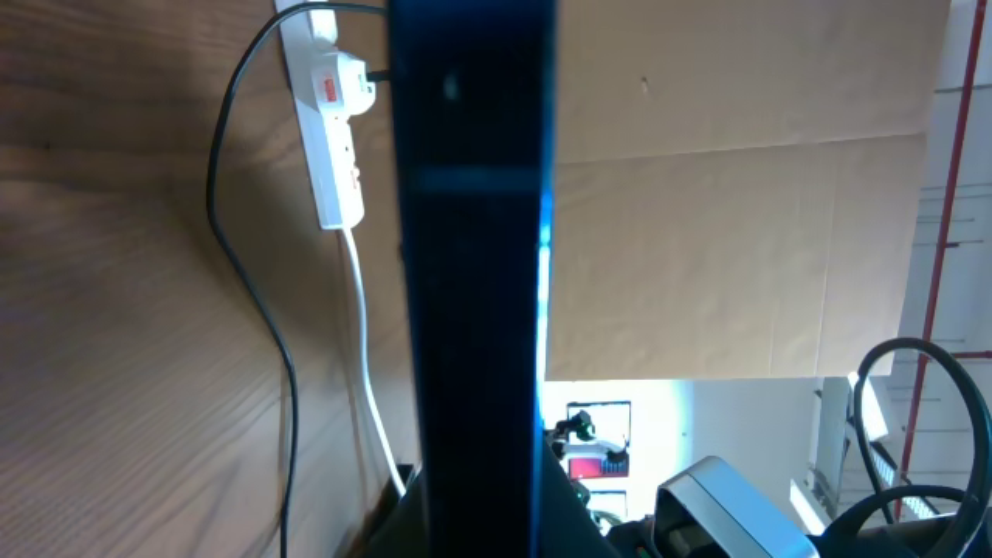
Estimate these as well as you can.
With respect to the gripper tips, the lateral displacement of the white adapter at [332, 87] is 14cm to the left.
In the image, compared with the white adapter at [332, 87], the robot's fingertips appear lower.
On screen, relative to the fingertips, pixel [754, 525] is lower.
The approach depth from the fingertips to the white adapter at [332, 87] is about 37cm.
